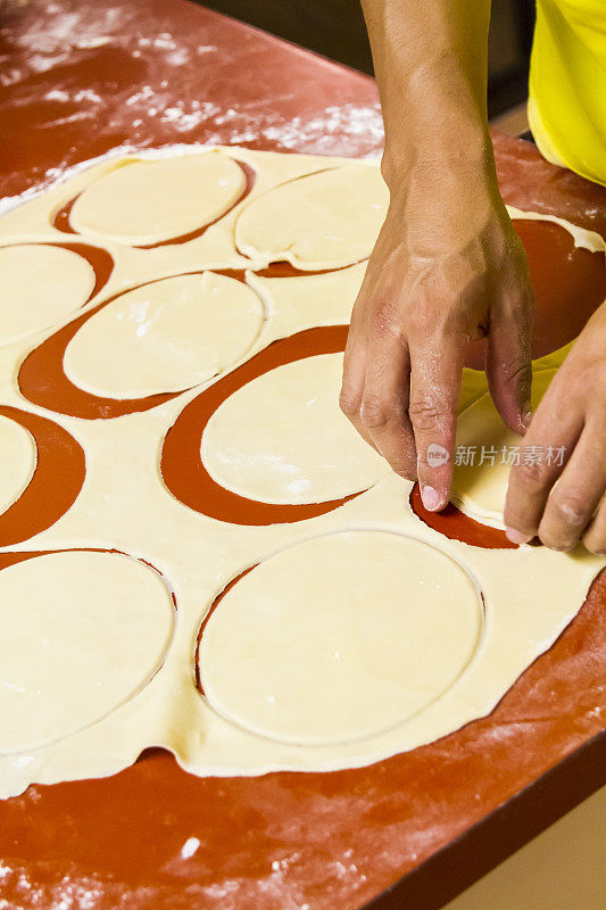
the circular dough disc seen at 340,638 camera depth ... 60.0 cm
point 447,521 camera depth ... 65.6 cm
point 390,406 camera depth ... 61.9 cm
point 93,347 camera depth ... 80.3 cm
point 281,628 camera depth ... 61.0 cm
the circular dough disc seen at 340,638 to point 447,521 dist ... 9.1 cm
